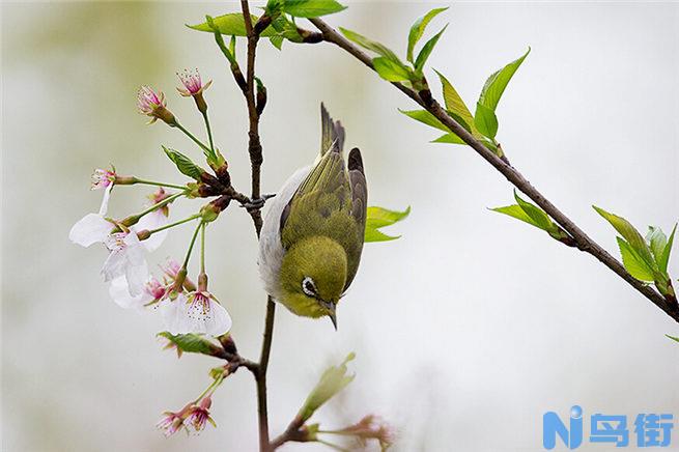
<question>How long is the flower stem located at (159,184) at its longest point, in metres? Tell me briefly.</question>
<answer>Along its longest axis, the flower stem located at (159,184) measures 0.019 metres.</answer>
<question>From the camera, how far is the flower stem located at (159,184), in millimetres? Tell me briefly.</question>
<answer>The depth of the flower stem located at (159,184) is 439 millimetres.</answer>
